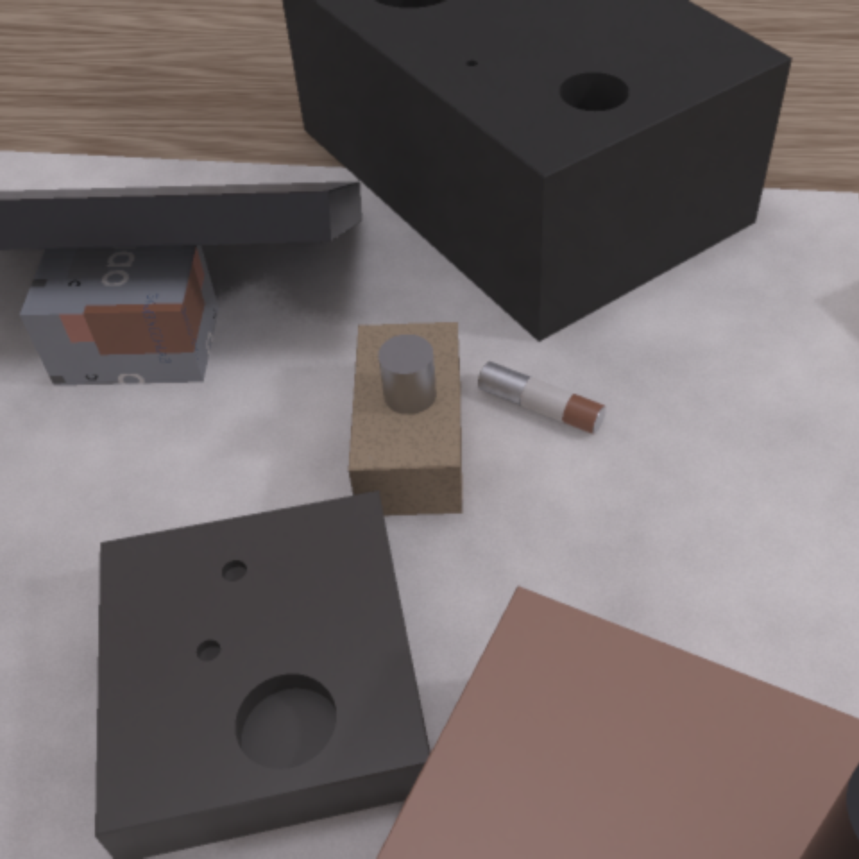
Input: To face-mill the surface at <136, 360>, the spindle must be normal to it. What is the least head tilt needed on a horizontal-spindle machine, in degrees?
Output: 0 degrees
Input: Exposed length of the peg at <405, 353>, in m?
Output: 0.019 m
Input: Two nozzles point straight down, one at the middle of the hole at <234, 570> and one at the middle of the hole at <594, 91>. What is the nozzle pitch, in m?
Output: 0.191 m
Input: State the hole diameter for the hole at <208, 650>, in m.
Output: 0.006 m
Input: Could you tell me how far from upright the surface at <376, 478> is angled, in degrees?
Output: 1 degree
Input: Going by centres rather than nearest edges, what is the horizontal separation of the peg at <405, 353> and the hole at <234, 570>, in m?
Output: 0.079 m
